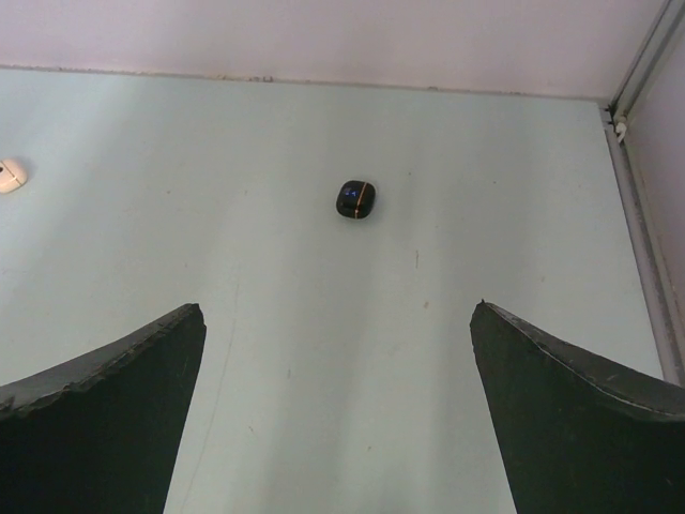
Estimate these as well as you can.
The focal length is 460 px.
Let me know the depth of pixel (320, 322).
19.3 in
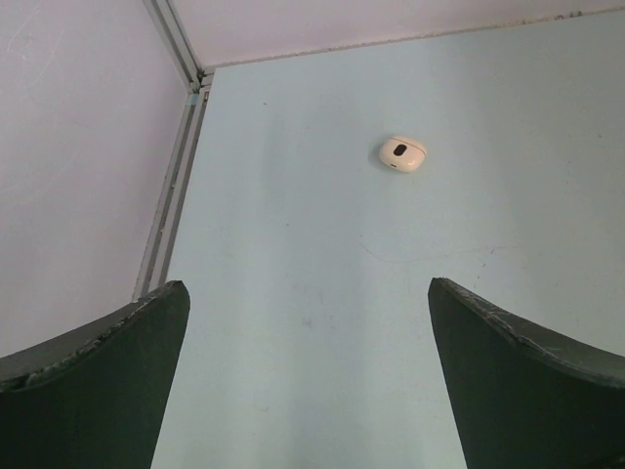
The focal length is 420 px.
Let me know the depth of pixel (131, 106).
22.6 in
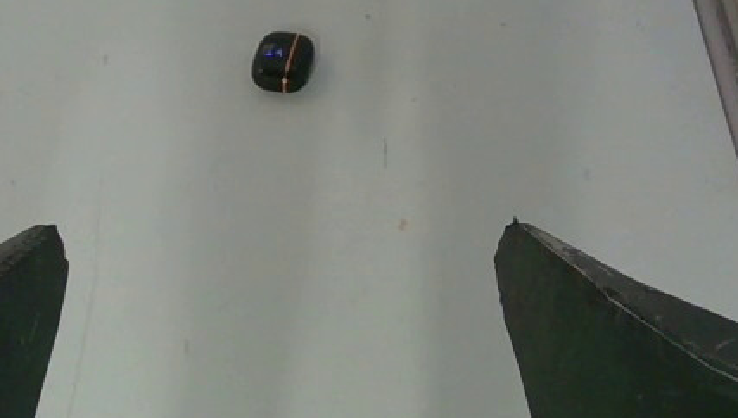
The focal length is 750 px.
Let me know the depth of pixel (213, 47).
23.0 in
